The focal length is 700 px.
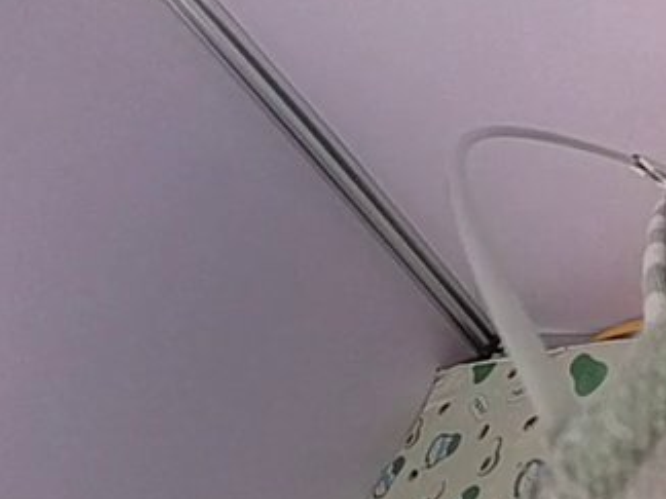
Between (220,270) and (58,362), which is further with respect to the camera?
(220,270)

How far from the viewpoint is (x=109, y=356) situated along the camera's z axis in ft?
2.10

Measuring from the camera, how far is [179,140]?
2.283 feet

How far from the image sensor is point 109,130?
659mm

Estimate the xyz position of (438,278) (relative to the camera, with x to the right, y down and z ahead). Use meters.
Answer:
(0.125, 0.034, 0.820)

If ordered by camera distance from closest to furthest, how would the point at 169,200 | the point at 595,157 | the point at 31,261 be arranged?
the point at 595,157 → the point at 31,261 → the point at 169,200

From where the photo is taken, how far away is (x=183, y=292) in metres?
0.68

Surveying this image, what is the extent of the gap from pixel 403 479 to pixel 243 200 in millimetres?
342

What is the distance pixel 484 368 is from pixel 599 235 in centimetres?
22.4

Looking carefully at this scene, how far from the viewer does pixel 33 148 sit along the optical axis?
2.029ft

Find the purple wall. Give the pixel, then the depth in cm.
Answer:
[44,233], 61.8 cm

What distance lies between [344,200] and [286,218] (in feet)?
0.25

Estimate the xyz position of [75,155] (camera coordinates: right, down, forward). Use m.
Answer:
(-0.247, -0.093, 0.640)

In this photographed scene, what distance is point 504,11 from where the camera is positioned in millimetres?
499

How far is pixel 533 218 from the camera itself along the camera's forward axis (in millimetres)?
644

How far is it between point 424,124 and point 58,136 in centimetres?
34.8

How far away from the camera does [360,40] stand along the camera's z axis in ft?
2.04

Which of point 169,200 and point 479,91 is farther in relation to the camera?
point 169,200
